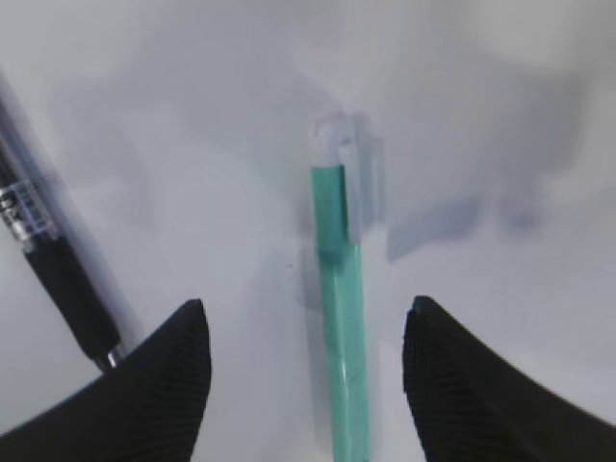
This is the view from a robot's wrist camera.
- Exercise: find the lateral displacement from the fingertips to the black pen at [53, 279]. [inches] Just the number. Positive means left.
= +3
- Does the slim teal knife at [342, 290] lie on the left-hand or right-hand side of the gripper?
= right
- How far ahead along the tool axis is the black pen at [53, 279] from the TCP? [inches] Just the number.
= 1
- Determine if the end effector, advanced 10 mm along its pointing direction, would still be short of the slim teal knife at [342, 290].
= yes
